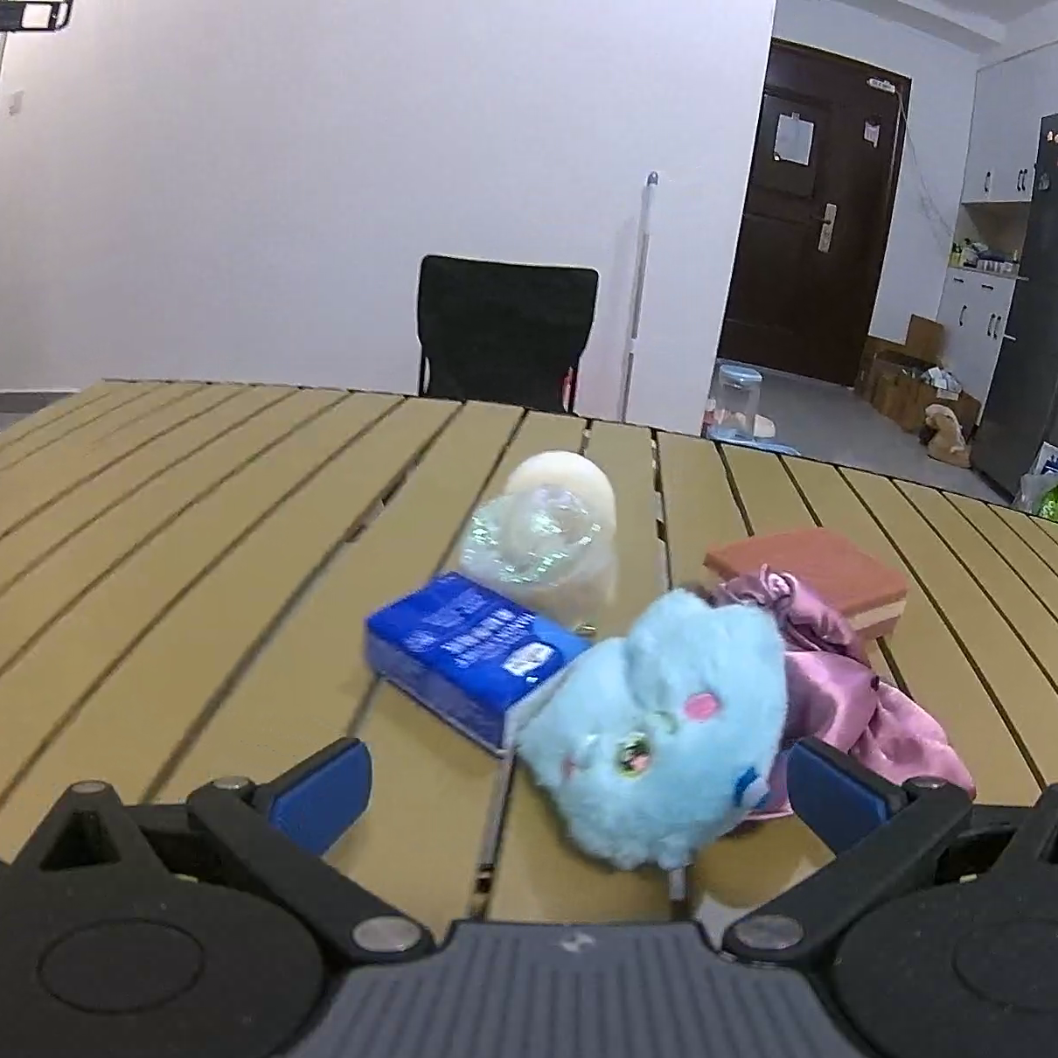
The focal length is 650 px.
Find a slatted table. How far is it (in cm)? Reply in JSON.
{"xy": [147, 541], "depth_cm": 31.4}
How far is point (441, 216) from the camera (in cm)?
152.7
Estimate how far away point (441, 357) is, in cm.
124.7
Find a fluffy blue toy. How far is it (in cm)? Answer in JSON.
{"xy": [658, 743], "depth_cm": 17.2}
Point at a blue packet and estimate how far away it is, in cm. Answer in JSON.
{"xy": [469, 655], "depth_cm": 23.0}
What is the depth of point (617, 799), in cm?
17.4
